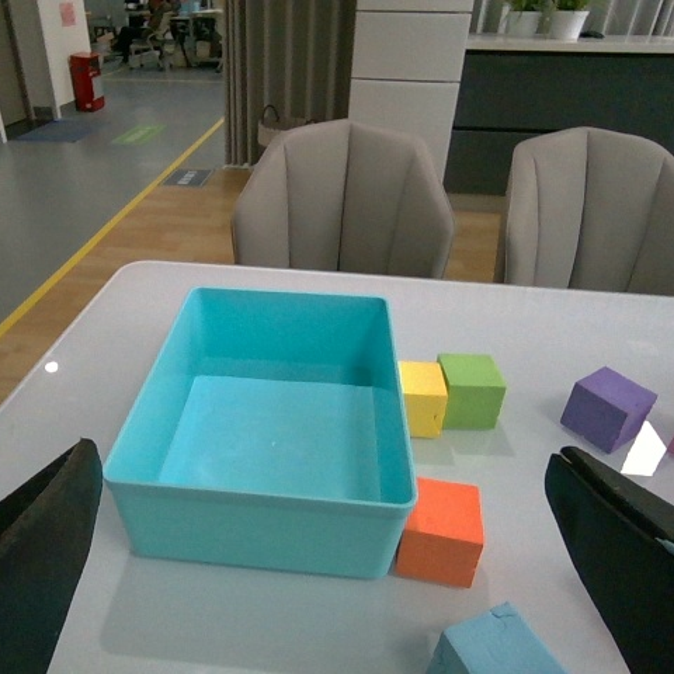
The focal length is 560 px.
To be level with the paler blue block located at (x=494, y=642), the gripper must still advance 14 cm.
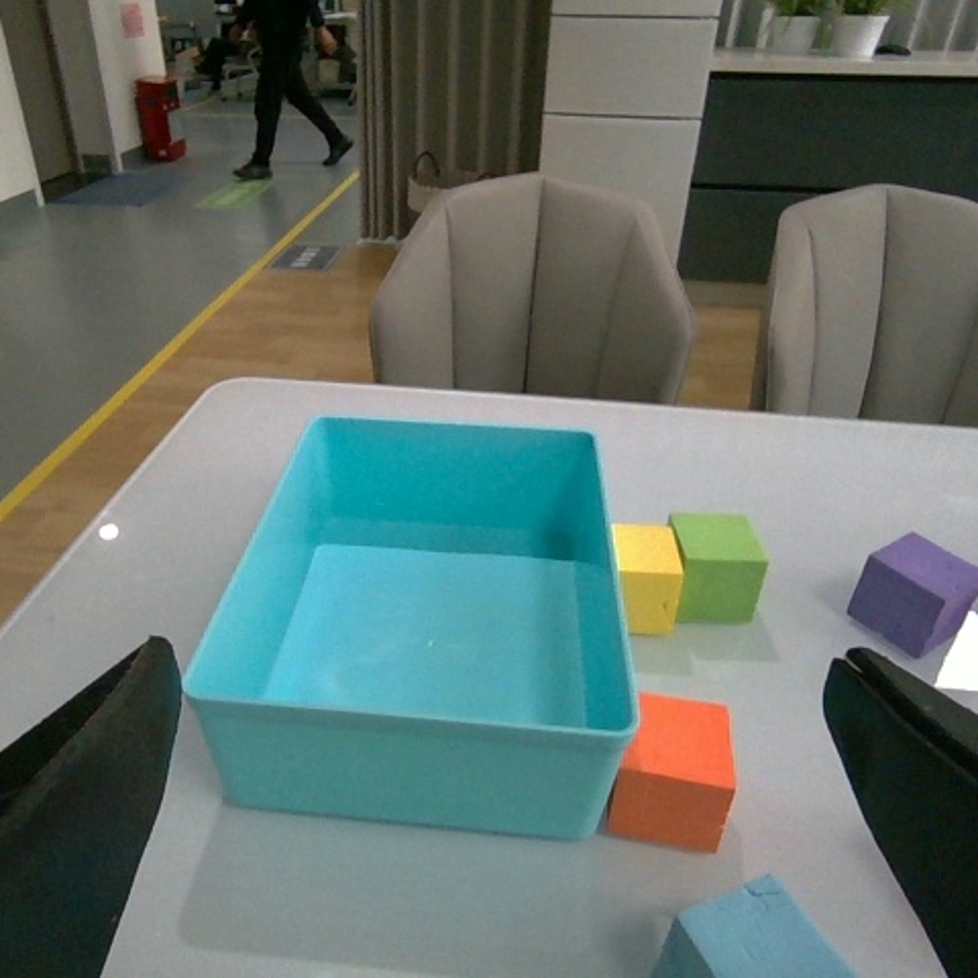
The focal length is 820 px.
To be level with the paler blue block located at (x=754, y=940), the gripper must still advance 13 cm.
